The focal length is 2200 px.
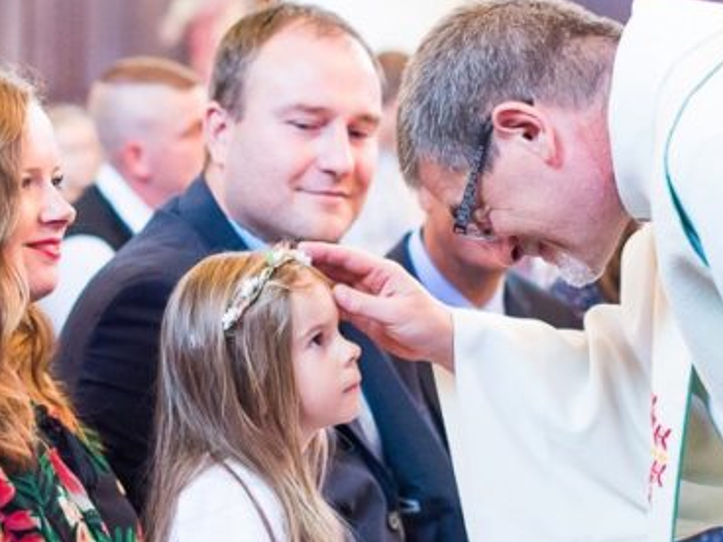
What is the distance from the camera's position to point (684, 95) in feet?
7.56

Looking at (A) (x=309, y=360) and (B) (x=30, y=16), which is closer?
(A) (x=309, y=360)

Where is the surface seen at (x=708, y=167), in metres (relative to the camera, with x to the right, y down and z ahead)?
(0.35, -0.10, 2.22)

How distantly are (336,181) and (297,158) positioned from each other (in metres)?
0.07

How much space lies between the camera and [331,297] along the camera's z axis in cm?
284

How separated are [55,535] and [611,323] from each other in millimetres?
803

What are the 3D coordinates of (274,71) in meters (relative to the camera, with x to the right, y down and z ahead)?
(-0.14, -0.31, 3.40)

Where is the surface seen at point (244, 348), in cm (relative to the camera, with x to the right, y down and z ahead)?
(-15, 10, 276)

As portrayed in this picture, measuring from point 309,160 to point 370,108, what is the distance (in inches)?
6.0

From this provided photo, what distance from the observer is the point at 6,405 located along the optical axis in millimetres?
2675

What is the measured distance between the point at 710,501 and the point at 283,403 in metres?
0.58

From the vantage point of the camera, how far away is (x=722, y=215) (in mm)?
2210

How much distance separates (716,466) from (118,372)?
0.84m

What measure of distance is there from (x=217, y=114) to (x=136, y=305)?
20.0 inches

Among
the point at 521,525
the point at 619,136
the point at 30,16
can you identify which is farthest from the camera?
the point at 30,16

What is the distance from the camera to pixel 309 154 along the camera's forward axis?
3.38 metres

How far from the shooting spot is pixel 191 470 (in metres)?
2.76

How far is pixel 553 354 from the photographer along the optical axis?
9.69ft

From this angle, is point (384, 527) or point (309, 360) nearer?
point (309, 360)

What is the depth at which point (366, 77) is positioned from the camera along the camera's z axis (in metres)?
3.48

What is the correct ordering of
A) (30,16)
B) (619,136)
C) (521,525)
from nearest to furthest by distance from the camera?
1. (619,136)
2. (521,525)
3. (30,16)

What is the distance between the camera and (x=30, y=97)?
2.93 meters
